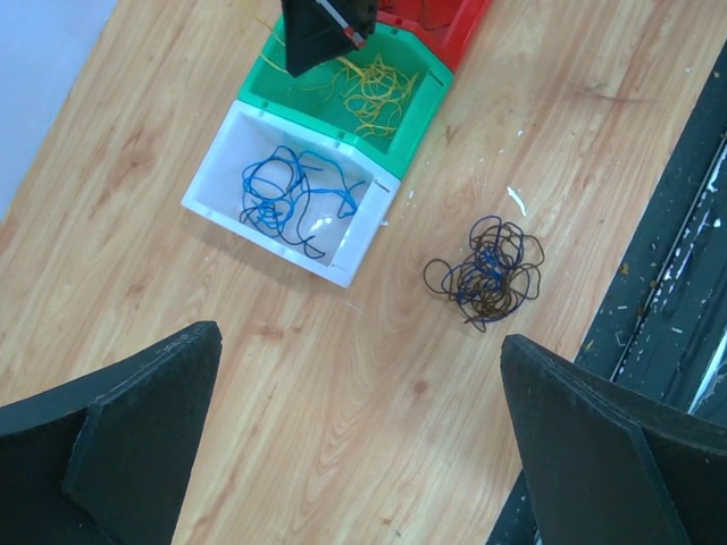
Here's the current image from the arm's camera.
Find the depth of the point at column 226, row 132. No need to be exact.
492 mm from the camera.
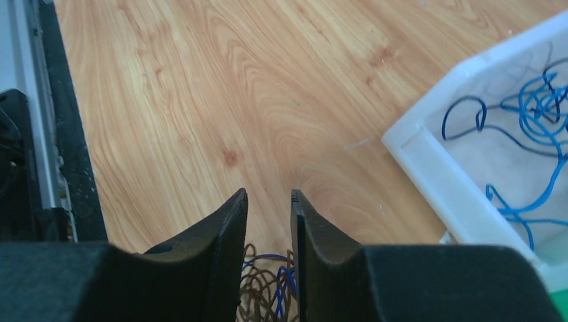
Find the depth of the point at column 161, row 197. No need to be exact.
237 mm from the camera.
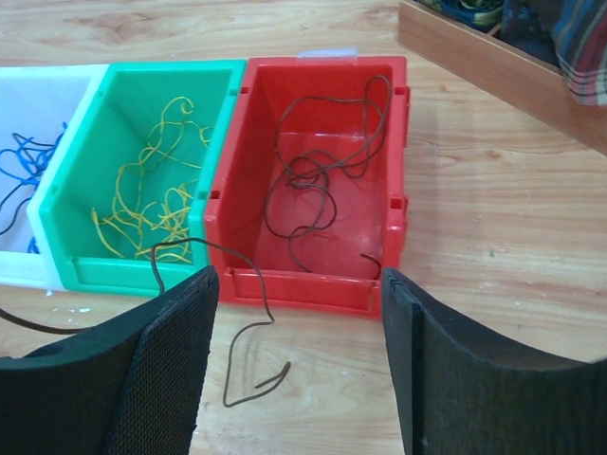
Find the depth of the point at column 118, row 379. No need to be exact.
74 mm from the camera.
